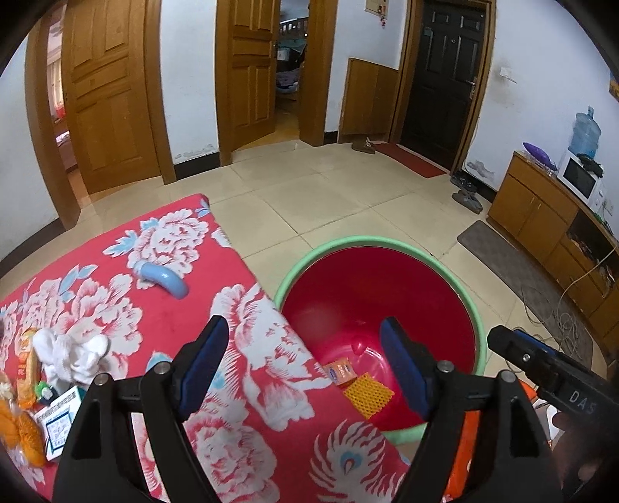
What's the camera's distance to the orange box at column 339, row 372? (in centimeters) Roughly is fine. 38 centimeters
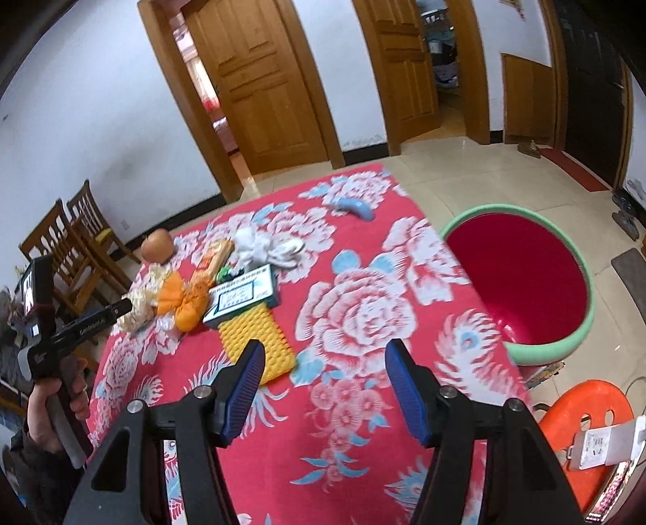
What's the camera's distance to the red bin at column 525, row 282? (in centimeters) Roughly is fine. 33 centimeters
